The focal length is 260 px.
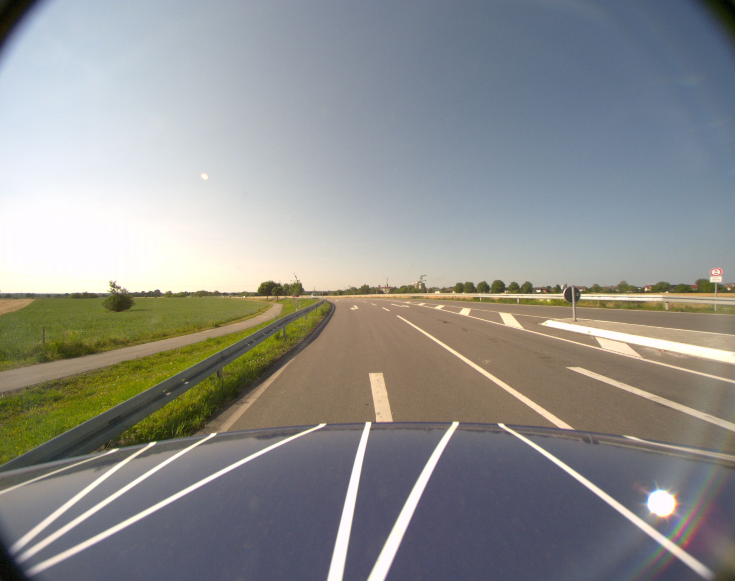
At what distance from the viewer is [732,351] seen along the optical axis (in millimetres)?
5214

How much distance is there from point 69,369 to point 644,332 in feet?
59.1

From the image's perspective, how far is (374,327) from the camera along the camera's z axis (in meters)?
11.4

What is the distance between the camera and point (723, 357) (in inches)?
196

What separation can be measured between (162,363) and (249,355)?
6.35m

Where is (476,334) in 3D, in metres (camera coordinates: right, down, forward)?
(3.65, 1.39, 8.76)

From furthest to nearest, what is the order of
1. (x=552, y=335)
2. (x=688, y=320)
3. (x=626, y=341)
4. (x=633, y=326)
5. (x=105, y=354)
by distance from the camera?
(x=105, y=354) > (x=688, y=320) > (x=633, y=326) > (x=552, y=335) > (x=626, y=341)

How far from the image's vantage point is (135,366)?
28.5 ft

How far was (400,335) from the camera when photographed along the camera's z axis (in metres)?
9.10

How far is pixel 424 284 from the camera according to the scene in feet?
152

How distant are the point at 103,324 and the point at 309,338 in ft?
82.7

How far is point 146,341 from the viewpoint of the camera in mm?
14948

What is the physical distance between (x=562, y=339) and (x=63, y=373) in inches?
604

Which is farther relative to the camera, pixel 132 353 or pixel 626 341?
pixel 132 353

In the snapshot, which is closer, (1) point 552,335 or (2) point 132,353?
(1) point 552,335

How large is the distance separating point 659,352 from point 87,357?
19.2m

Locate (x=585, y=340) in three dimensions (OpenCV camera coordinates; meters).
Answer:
(6.19, 1.35, 7.36)

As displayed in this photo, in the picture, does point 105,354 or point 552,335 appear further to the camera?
point 105,354

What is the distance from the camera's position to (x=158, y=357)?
9992mm

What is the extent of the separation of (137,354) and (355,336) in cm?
996

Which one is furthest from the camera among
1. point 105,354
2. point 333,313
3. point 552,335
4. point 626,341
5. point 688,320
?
point 333,313

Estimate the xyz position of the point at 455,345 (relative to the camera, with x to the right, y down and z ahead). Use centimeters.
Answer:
(243, 147, 723)

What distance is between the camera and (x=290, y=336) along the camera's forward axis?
930 centimetres
